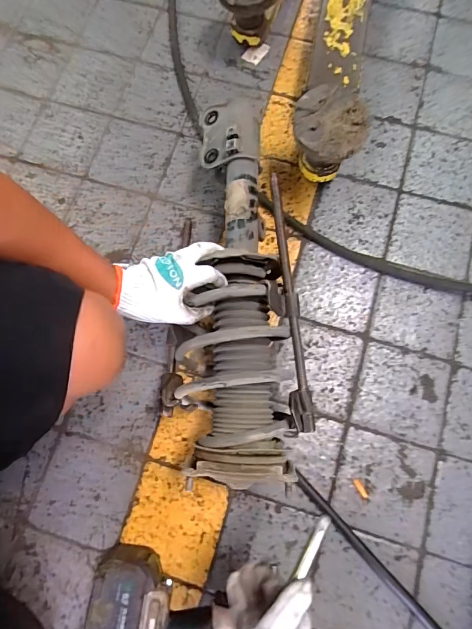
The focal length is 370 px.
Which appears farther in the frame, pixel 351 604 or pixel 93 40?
pixel 93 40

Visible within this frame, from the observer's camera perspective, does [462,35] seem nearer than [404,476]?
No

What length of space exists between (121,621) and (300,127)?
766 millimetres

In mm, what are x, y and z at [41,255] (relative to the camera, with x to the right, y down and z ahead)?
(-214, -65, 405)

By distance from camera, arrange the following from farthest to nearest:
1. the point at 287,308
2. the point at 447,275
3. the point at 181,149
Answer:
the point at 181,149 → the point at 447,275 → the point at 287,308

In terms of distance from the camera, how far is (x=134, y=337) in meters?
0.661

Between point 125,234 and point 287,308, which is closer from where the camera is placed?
point 287,308

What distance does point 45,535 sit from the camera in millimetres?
585

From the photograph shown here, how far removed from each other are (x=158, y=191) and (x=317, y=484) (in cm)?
61.0

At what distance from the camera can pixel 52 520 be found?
59.0cm

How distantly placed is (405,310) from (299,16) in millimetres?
663

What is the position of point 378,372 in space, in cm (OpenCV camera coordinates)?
(24.8, 10.0, 63.6)

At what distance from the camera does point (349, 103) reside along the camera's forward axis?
59.5cm

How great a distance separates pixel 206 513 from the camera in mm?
588

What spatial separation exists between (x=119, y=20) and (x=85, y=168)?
0.398 m

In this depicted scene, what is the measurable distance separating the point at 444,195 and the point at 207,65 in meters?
0.564

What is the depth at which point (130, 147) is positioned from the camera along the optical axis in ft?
2.504

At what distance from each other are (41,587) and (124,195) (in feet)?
2.253

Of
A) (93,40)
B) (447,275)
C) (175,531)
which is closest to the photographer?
(175,531)

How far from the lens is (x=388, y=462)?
0.606 metres

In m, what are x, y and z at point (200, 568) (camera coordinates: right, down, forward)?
(-0.055, 0.395, 0.570)

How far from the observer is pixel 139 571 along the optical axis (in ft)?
1.661

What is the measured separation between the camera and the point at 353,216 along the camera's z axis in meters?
0.705
